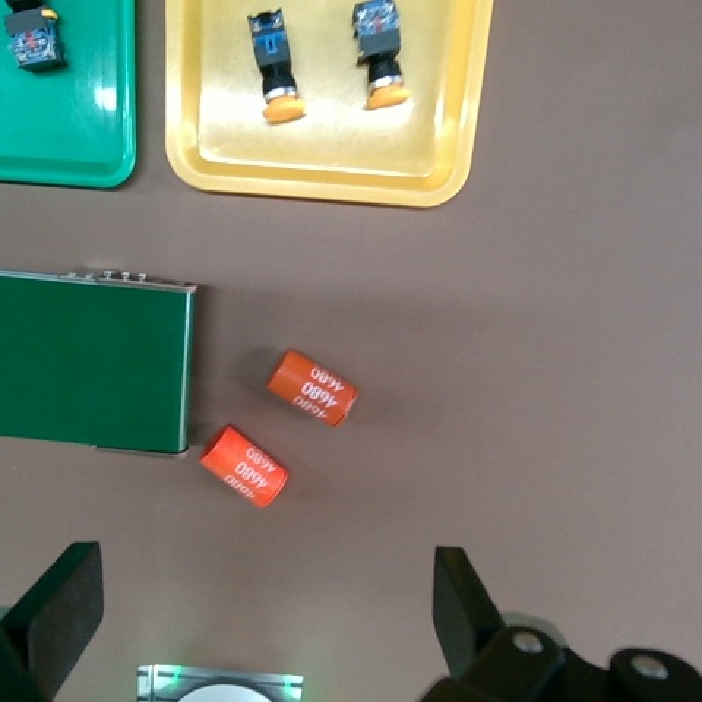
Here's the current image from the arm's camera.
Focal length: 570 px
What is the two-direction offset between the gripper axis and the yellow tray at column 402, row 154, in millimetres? right 98 millimetres, up 199 millimetres
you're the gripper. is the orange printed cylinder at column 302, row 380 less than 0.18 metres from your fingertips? no
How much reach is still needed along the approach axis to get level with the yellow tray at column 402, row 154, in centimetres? 37.7 centimetres
